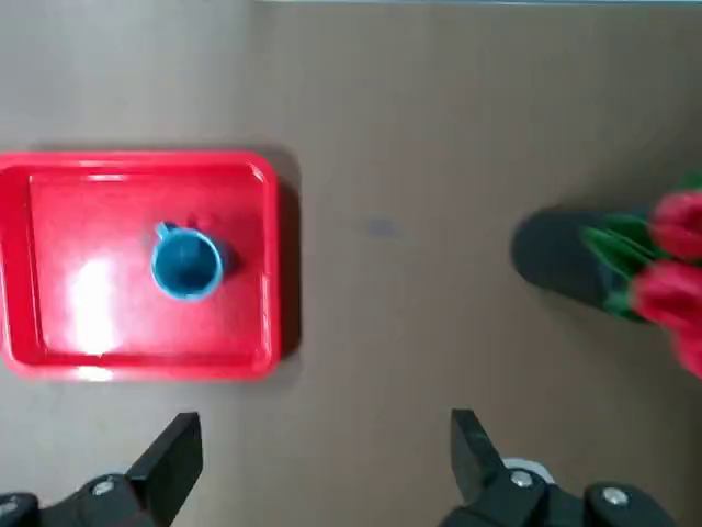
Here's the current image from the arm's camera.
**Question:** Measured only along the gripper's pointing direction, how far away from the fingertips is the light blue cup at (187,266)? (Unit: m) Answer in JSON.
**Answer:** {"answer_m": 0.355}

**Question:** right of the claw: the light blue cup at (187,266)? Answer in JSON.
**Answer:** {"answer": false}

